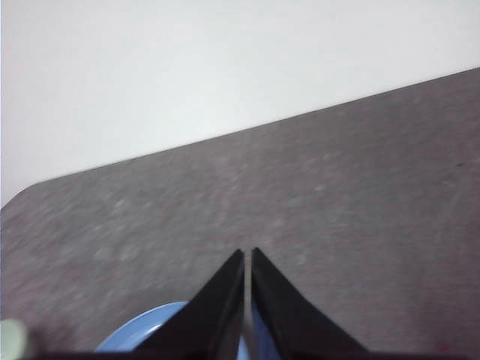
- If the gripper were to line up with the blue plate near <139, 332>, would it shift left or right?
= left
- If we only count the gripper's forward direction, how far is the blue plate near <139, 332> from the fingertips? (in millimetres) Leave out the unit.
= 196
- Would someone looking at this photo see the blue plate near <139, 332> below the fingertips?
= yes
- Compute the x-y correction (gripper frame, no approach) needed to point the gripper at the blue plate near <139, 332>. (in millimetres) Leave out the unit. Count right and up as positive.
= -123, -234
